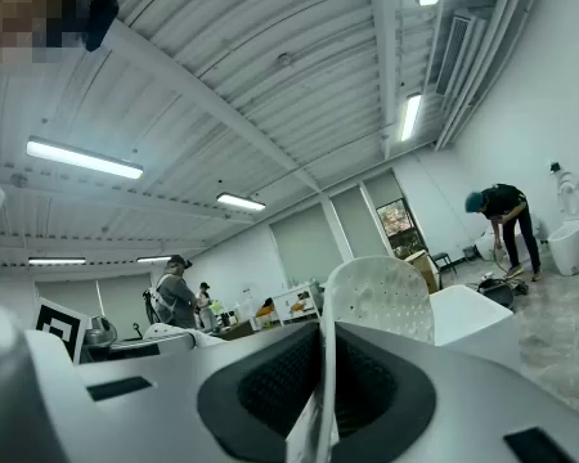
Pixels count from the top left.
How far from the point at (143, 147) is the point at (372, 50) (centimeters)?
269.9 cm.

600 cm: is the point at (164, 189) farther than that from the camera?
Nope.

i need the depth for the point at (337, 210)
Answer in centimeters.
462.8 cm.

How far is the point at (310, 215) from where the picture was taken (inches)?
187.5 in.

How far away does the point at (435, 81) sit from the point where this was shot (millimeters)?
1894 mm.

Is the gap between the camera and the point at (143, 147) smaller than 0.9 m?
Nope.

